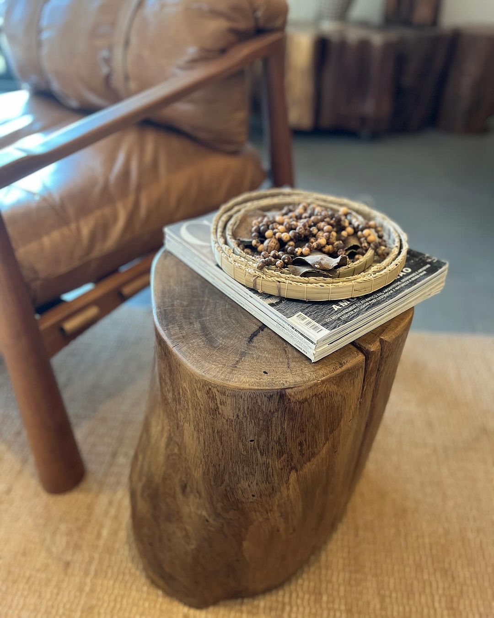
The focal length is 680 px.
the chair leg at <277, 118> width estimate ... 1.7 in
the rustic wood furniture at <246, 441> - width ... 13.1 in
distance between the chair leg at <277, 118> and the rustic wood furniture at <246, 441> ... 30.6 in
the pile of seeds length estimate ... 6.9 in
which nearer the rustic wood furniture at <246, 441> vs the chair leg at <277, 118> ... the rustic wood furniture
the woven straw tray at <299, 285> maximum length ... 8.9 in
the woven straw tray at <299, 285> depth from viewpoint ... 30.0 in
